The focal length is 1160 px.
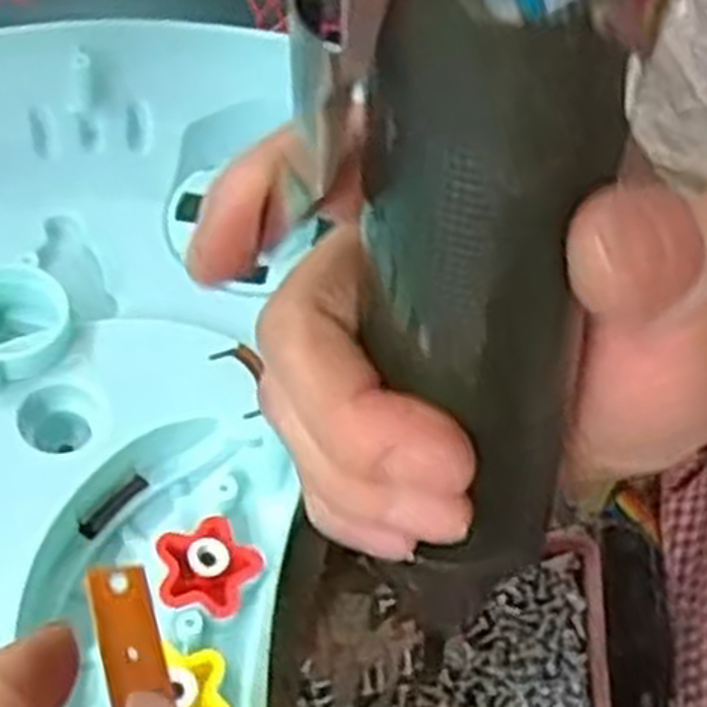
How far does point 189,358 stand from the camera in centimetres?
30.9

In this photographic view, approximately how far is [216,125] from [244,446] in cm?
10.9

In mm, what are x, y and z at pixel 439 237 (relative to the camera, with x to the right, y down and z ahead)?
(13, -18, 180)

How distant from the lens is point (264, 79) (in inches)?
13.83

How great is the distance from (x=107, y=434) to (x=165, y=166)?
0.319 ft

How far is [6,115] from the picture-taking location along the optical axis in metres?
0.34

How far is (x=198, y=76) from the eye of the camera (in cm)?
35.0

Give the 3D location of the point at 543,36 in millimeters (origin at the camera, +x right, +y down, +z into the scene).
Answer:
(24, -41, 152)

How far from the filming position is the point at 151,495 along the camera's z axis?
305 mm

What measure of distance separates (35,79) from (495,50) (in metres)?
0.22

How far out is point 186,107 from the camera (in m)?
0.35

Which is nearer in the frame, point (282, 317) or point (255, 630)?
point (282, 317)

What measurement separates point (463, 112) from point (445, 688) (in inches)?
7.55

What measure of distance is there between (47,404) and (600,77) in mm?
187

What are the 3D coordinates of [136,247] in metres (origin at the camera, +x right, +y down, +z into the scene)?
(-0.063, -0.030, 0.335)

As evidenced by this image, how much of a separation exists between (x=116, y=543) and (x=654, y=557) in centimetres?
15.6

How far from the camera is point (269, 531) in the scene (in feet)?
0.97

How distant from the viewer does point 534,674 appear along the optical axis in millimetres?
309

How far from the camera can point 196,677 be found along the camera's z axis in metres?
0.27

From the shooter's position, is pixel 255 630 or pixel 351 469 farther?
pixel 255 630
